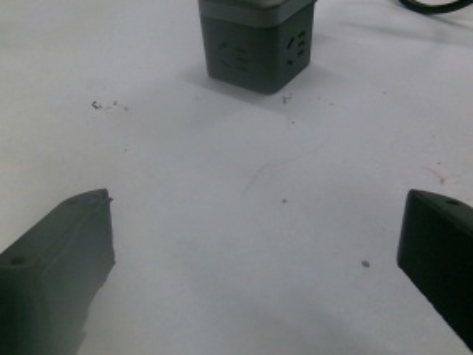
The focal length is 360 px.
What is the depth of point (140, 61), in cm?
28.9
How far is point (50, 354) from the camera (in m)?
0.067
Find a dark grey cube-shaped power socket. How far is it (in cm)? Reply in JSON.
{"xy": [255, 18], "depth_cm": 20.4}
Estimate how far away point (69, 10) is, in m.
0.392
